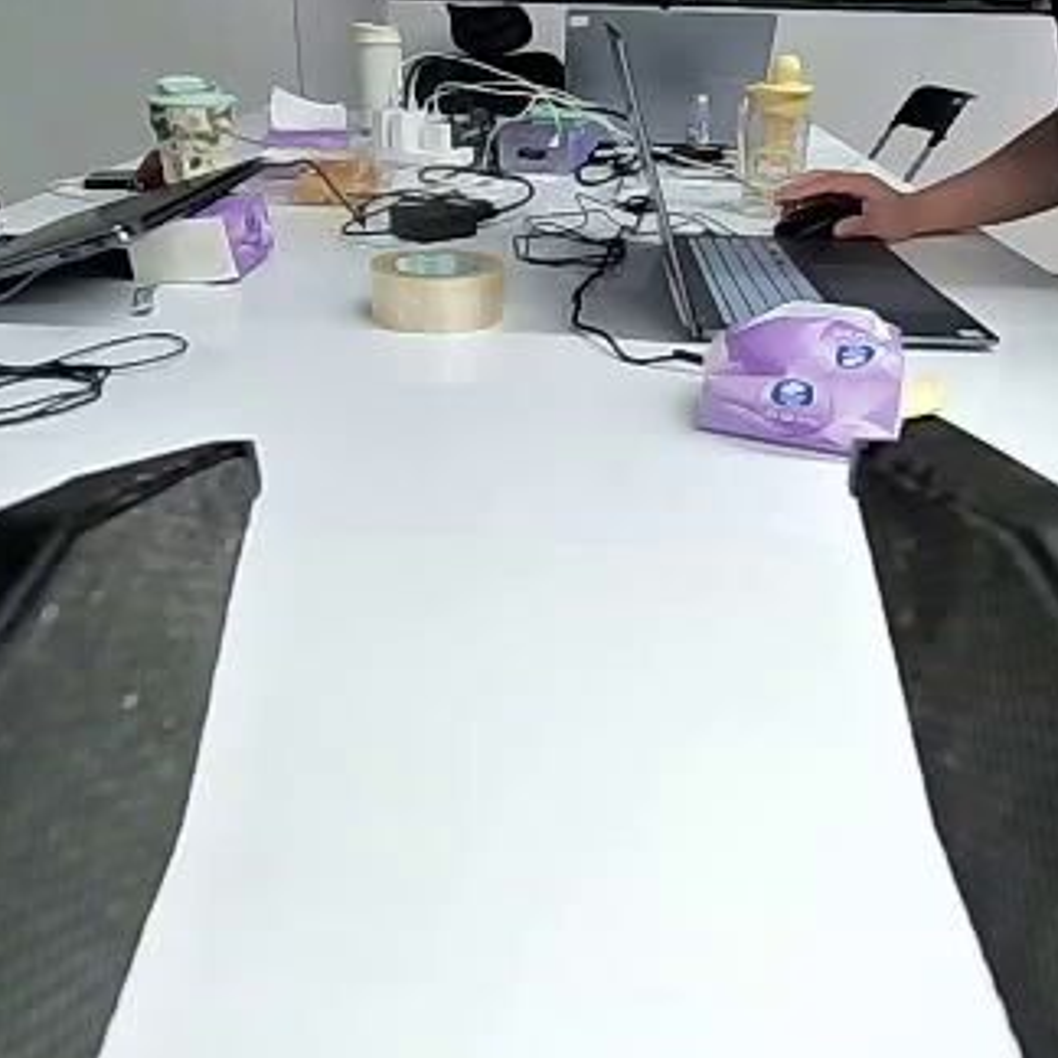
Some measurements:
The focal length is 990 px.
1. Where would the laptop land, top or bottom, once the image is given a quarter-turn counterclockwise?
top
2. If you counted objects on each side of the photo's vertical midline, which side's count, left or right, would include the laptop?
right
